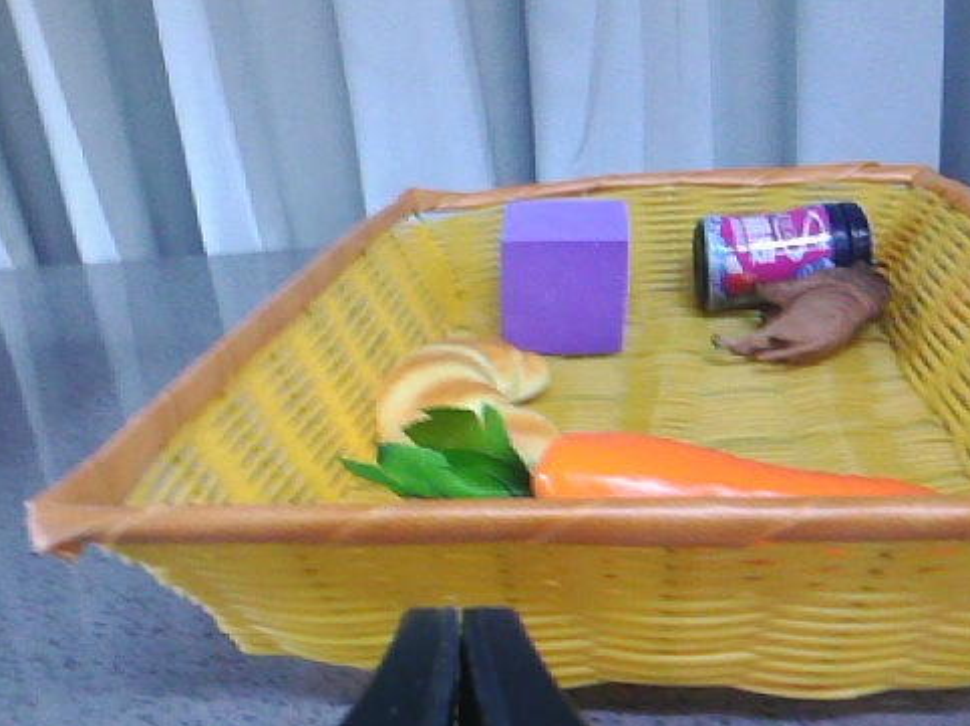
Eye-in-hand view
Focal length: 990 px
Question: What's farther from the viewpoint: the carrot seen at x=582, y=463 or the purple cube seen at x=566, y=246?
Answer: The purple cube.

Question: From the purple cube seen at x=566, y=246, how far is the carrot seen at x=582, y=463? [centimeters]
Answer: About 18.4cm.

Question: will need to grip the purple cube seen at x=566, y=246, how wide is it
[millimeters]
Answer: About 59mm.

